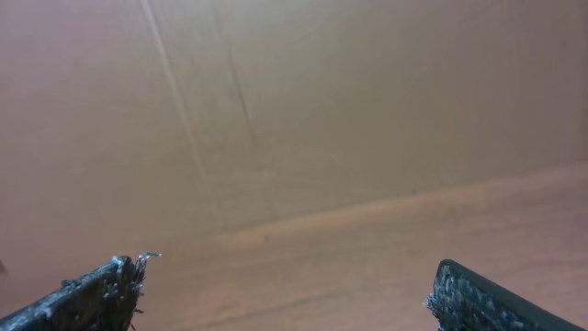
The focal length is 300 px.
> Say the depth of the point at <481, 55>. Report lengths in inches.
21 inches
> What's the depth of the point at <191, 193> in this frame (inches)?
27 inches
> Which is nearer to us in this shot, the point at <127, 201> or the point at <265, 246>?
The point at <265, 246>
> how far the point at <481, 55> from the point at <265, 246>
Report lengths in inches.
21 inches
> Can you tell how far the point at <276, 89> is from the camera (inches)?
23 inches
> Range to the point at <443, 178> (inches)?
24 inches
